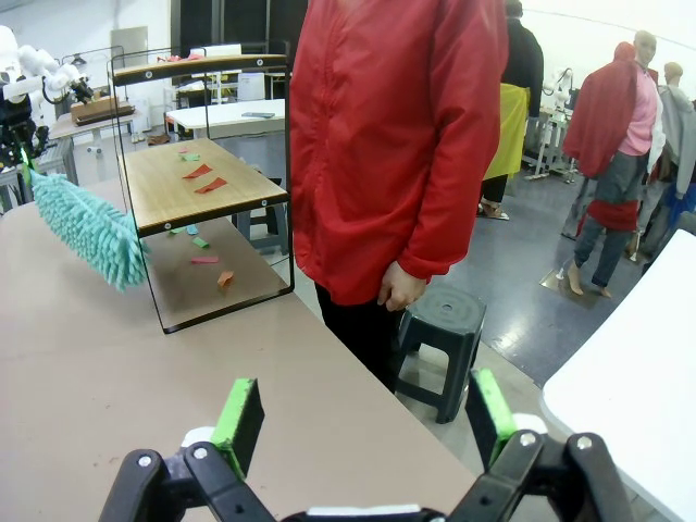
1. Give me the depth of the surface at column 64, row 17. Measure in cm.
Maybe 379.3 centimetres.
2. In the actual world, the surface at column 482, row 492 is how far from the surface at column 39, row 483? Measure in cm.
I get 44.6 centimetres.
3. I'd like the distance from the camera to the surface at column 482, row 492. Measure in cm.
It's roughly 7.3 centimetres from the lens.
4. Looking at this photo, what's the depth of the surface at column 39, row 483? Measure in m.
The camera is 0.275 metres from the surface at column 39, row 483.
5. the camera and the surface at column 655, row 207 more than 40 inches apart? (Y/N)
Y.
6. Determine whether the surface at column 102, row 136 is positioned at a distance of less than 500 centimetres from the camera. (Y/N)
Y.
